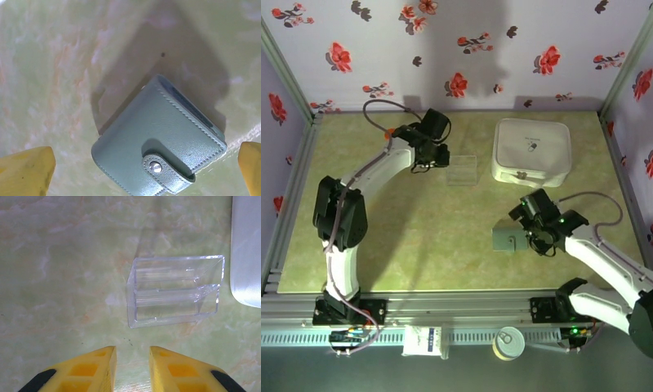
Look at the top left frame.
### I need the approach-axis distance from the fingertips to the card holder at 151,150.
around 1.7 in

